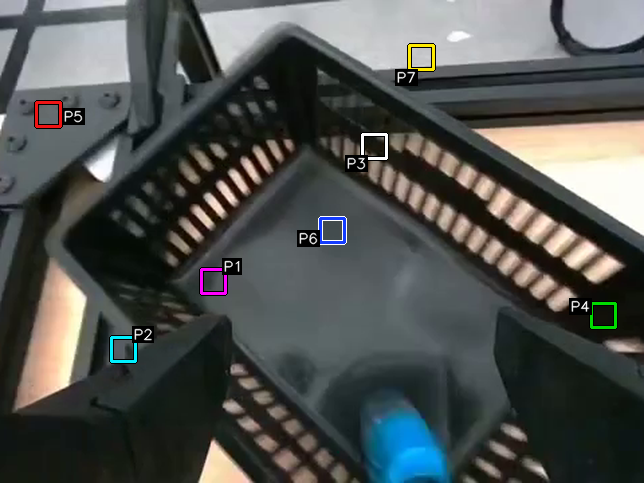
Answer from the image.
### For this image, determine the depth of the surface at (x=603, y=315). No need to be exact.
around 133 mm

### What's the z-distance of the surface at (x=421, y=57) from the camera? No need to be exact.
around 1259 mm

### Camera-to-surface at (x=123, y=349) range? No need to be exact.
around 158 mm

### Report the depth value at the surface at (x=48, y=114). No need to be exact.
around 194 mm

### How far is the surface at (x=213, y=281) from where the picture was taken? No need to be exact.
around 176 mm

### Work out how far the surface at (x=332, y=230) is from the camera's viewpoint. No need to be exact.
around 179 mm

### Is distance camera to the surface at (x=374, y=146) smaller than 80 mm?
nope

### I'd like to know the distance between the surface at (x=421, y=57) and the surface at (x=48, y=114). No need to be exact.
around 1237 mm

